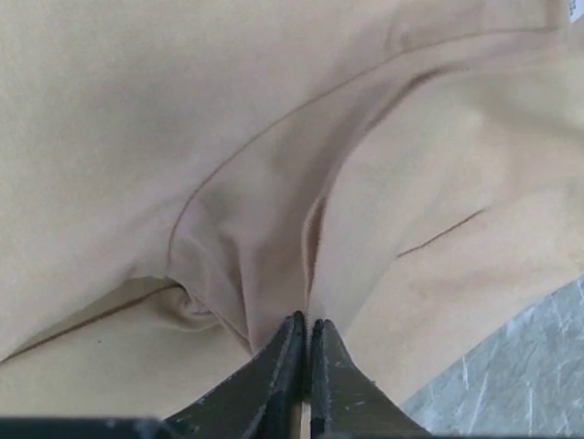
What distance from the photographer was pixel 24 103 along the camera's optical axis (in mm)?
160

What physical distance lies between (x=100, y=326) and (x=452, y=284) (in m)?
0.149

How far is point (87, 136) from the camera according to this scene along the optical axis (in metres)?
0.169

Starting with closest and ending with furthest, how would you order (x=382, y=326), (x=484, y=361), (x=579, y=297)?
1. (x=382, y=326)
2. (x=484, y=361)
3. (x=579, y=297)

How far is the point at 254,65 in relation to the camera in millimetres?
191

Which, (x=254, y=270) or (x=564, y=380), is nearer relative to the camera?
(x=254, y=270)

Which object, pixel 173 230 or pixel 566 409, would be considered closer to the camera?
pixel 173 230

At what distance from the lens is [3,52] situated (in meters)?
0.157

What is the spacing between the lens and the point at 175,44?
17.8 cm

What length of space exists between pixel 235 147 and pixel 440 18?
0.104m

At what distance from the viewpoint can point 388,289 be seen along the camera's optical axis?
22.3 centimetres

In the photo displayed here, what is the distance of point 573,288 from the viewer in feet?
0.955

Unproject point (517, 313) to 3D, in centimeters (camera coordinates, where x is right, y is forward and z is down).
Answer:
(11.6, 26.5, 4.8)

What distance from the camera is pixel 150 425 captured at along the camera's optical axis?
1.35 inches

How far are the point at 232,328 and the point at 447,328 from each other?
0.115 meters

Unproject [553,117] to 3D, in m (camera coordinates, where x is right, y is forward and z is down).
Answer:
(0.108, 0.217, -0.042)

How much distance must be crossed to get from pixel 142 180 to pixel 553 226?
19.9 cm

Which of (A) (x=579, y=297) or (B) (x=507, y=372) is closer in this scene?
(B) (x=507, y=372)

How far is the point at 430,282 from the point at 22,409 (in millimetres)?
162

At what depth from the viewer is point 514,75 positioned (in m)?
0.207

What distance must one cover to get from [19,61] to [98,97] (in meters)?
0.022

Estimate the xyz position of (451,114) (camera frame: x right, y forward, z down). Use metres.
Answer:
(0.063, 0.212, -0.041)

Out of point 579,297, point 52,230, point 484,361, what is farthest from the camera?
point 579,297
